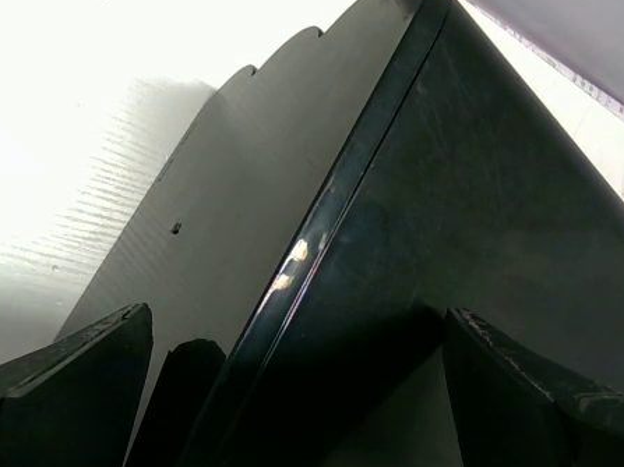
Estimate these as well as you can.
Quick one: depth of the spot at x=242, y=328? [inches] Leave out the unit. Answer: 4.6
How far from the camera would you say the box seen at x=408, y=266 is? [inches] Leave out the unit. Answer: 5.4
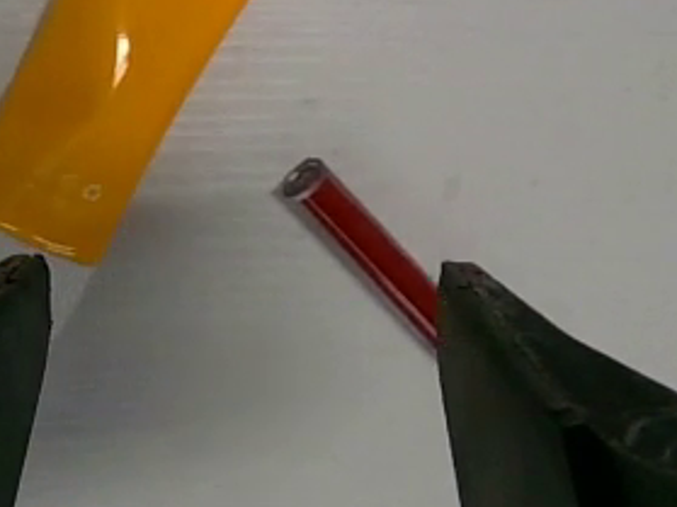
Quick one: depth of the orange tube seen at x=122, y=44? [inches] Leave out the unit. Answer: 7.9
How far from the camera would you say the dark-red stick seen at x=365, y=251 is? [inches] Leave out the unit. Answer: 9.8
